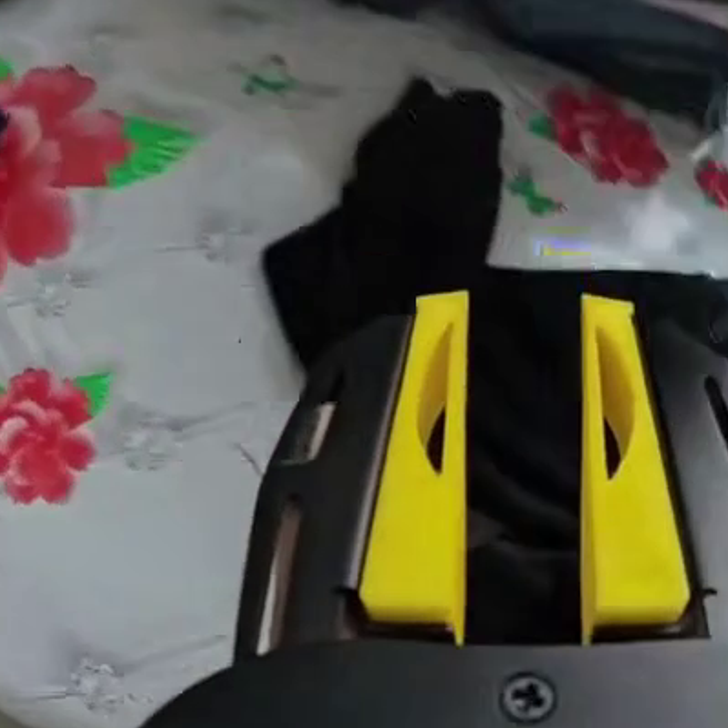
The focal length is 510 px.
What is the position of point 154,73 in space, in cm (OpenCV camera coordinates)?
(-22.2, -26.4, 44.5)

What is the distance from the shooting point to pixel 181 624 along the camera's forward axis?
1.030 feet

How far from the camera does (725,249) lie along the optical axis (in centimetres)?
49.4

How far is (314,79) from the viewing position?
1.552ft

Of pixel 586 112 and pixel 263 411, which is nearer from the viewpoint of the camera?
pixel 263 411

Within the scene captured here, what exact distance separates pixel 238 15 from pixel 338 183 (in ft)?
0.823

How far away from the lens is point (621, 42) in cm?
46.6

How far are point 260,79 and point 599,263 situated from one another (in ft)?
1.256

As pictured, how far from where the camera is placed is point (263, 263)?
1.330 feet

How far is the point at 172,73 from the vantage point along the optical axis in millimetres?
448

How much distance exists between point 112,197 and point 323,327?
210 mm

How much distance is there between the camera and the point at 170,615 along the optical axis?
31.5 centimetres

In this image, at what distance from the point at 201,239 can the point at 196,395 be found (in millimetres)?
122

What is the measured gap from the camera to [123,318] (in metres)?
0.376

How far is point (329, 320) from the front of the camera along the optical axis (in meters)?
0.391

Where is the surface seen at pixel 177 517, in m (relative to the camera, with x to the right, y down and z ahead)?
(-0.128, 0.101, 0.339)

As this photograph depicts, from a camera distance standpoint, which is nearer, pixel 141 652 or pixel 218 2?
pixel 141 652

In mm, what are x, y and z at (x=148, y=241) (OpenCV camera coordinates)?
(-175, -89, 396)

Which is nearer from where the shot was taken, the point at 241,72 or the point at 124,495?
the point at 124,495

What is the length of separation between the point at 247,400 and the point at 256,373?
21 millimetres

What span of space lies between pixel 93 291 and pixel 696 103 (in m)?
0.720
